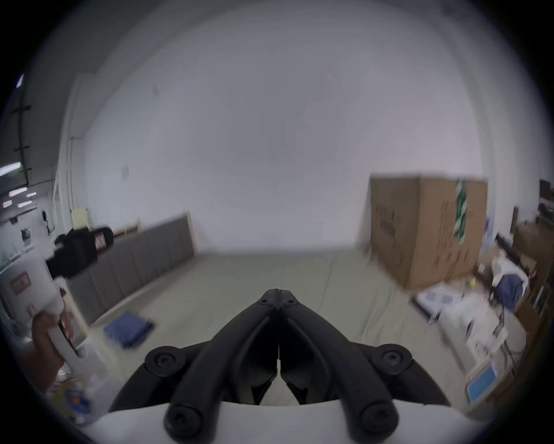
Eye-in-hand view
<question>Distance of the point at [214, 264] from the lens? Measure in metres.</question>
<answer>Approximately 1.161 m.</answer>
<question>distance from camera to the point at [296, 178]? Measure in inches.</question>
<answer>Approximately 44.6 in.</answer>
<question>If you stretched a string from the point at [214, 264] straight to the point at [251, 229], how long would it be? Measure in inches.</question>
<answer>Approximately 15.8 in.</answer>
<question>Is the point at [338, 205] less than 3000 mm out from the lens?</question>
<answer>Yes.</answer>
